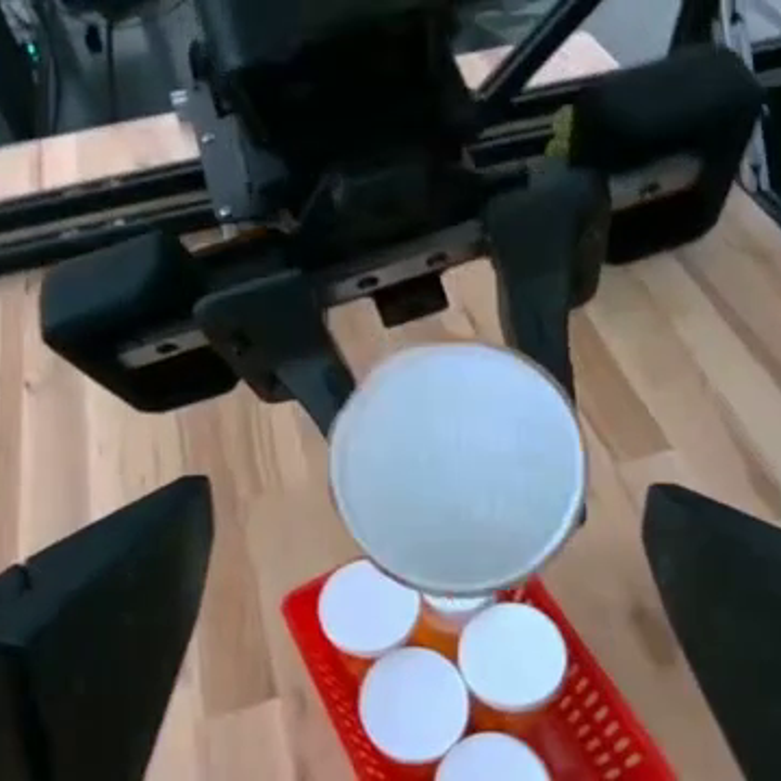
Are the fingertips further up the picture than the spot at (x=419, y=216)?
no
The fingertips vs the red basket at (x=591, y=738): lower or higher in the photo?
higher
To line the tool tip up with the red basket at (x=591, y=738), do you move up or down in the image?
down
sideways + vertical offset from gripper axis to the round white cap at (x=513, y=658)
right by 4.8 cm, then down by 14.9 cm
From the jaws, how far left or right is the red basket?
right by 8.8 cm
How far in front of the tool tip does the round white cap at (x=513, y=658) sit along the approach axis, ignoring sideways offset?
roughly 14.4 cm
